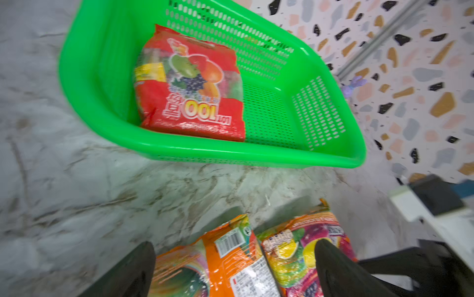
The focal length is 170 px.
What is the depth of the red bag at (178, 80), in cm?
21.1
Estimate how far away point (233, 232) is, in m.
0.20
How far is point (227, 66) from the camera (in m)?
0.25
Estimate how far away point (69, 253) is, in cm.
14.2
